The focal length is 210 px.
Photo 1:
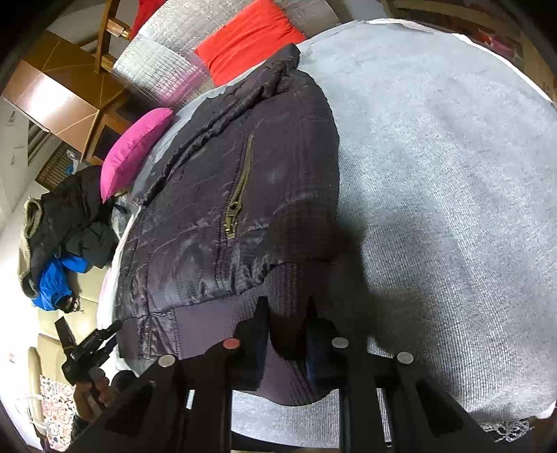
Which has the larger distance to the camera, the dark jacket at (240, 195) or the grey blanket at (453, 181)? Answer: The dark jacket is the more distant one.
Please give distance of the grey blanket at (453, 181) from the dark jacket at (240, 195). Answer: Approximately 6.6 inches.
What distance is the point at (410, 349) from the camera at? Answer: About 3.4 inches from the camera.
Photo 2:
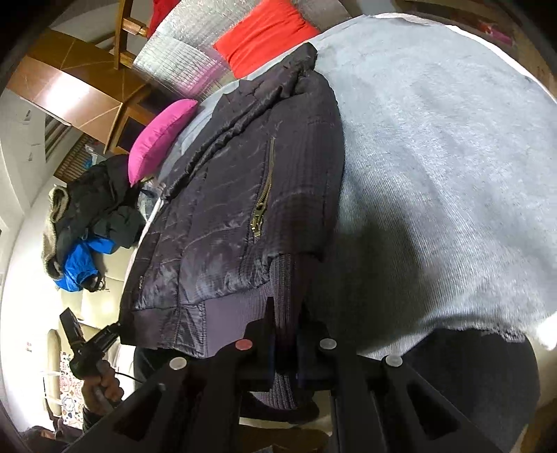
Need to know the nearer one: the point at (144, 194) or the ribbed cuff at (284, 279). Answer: The ribbed cuff at (284, 279), it seems.
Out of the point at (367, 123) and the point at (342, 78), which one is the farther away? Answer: That's the point at (342, 78).
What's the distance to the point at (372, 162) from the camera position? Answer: Looks like 6.4 inches.
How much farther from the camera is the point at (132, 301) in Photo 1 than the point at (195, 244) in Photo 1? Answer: 3.5 inches more distance.
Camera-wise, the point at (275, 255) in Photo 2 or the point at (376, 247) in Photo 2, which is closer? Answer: Closer: the point at (275, 255) in Photo 2
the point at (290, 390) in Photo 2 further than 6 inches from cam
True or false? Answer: False.
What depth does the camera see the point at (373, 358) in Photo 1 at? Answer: It's roughly 2.6 inches from the lens.
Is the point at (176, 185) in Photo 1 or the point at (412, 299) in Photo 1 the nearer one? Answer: The nearer one is the point at (412, 299) in Photo 1.
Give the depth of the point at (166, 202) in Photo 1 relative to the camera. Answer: The point at (166, 202) in Photo 1 sits about 13.2 inches away.
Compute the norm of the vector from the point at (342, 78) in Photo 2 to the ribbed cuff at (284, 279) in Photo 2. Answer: They're about 11.9 inches apart.
